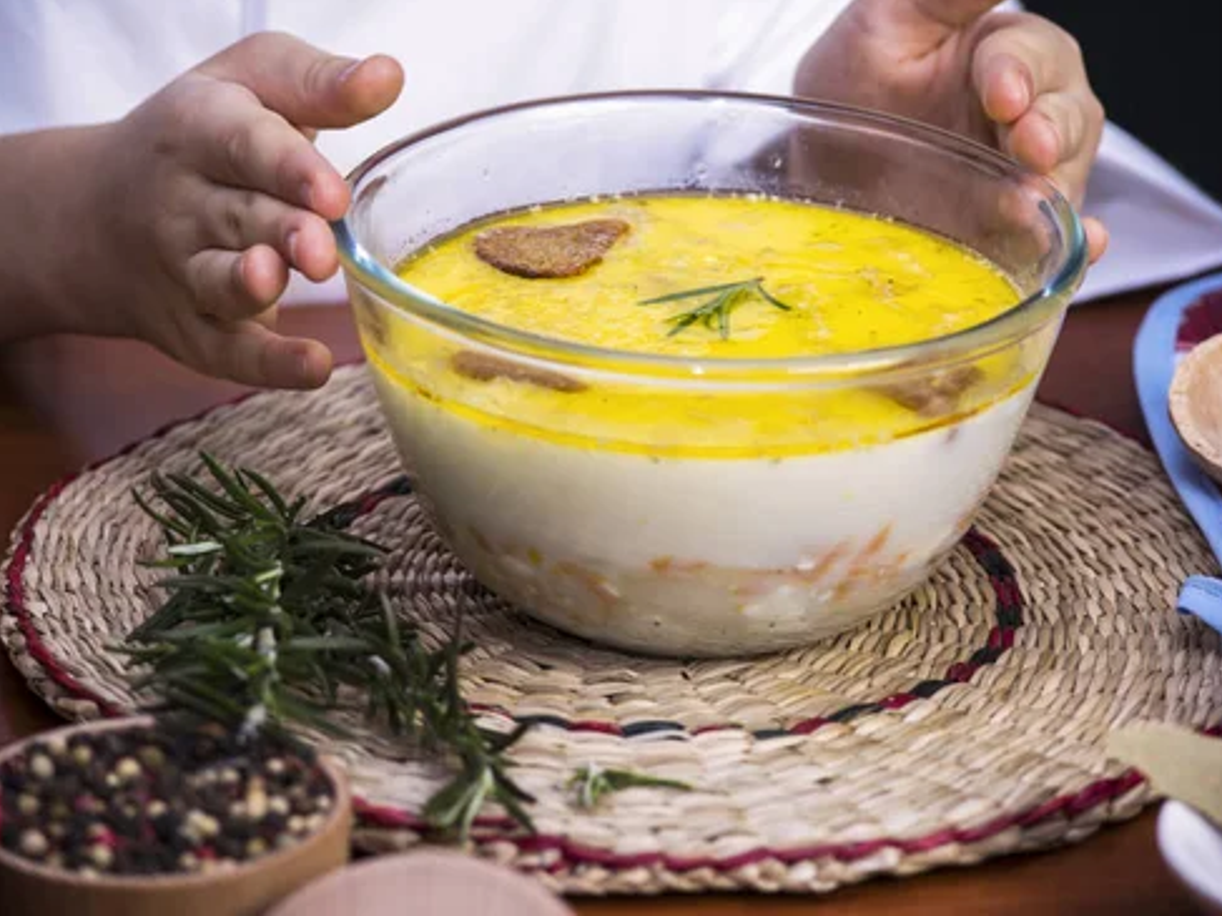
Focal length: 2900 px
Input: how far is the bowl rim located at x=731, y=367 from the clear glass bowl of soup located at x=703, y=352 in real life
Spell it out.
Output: Six centimetres.
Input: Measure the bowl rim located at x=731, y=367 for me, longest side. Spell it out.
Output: Twenty centimetres.
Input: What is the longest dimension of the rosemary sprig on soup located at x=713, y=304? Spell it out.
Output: Four centimetres.
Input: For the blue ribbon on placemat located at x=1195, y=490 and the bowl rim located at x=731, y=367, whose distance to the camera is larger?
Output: The blue ribbon on placemat.
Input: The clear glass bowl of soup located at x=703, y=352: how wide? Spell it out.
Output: Nineteen centimetres.
